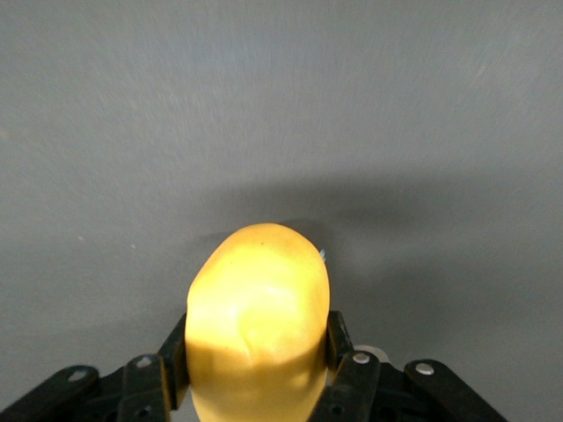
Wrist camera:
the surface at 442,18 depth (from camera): 16.3 centimeters
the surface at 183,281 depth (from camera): 18.3 centimeters
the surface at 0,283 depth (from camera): 18.1 centimeters
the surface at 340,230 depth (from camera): 18.0 centimeters
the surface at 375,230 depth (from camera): 18.0 centimeters
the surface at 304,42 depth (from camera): 16.4 centimeters
